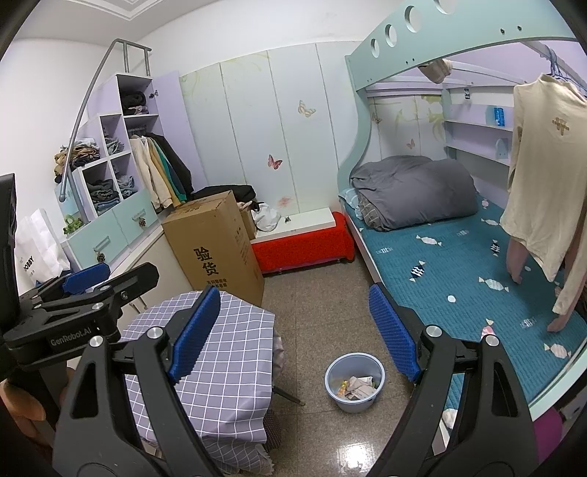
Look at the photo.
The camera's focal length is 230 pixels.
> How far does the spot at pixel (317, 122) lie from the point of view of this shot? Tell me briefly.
Maybe 1.68 metres.
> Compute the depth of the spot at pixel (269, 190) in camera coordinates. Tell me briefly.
About 1.93 metres.
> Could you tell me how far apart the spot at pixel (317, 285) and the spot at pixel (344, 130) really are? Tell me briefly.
It comes to 1.26 metres.
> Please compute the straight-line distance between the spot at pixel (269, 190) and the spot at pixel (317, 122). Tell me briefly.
Around 0.71 metres.
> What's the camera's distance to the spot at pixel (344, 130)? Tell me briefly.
1.71 metres from the camera.
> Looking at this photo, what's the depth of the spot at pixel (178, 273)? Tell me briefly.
I'd say 1.37 metres.
